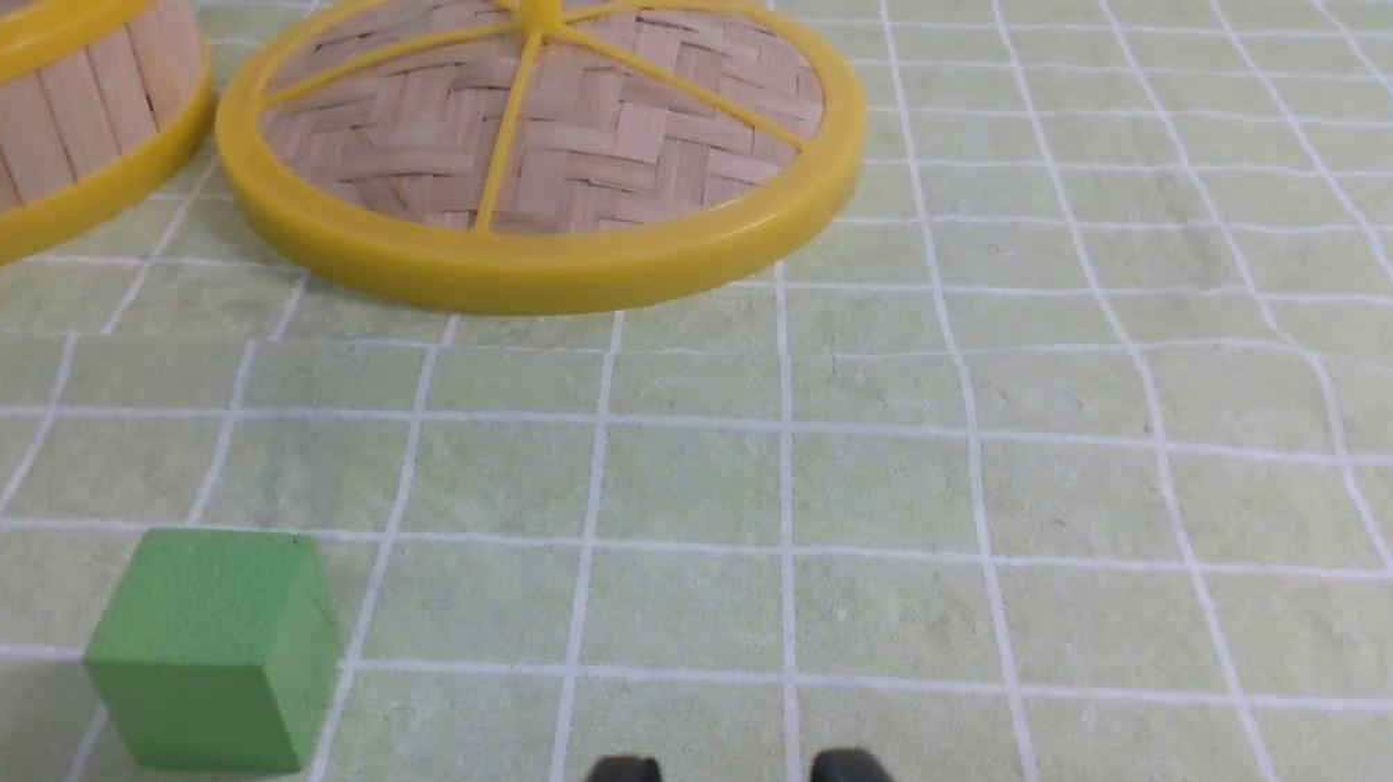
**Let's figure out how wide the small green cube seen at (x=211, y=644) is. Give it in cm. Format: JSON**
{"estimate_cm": 5.2}

